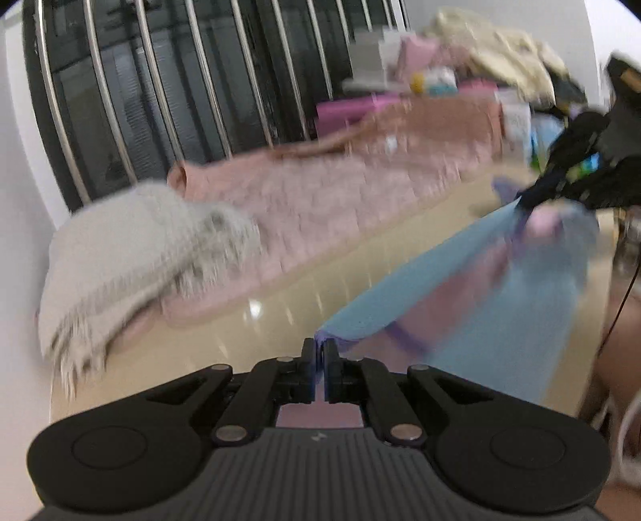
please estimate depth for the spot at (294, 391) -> 9.4cm
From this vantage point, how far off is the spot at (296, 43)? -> 74.2cm
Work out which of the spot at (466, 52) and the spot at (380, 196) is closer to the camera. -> the spot at (380, 196)
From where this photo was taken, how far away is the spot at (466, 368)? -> 18.9cm
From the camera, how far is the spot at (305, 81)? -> 81.5cm
